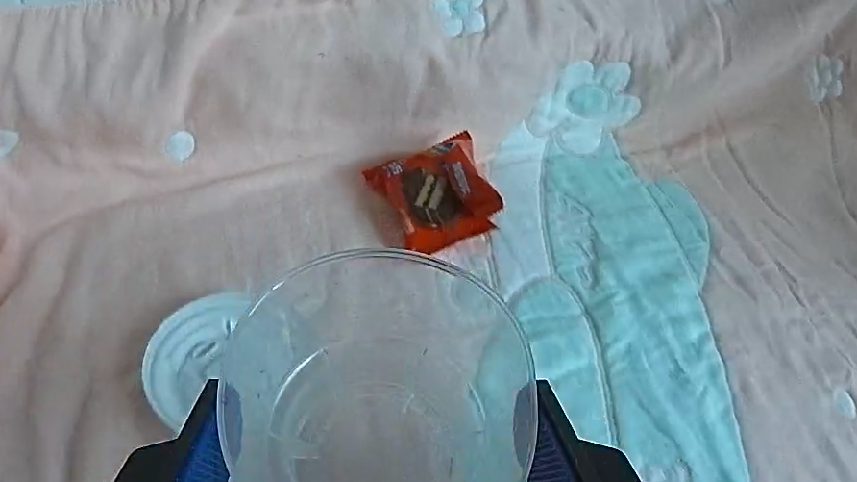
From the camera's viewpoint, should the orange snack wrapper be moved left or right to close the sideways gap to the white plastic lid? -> left
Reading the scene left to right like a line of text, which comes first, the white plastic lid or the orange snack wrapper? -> the white plastic lid
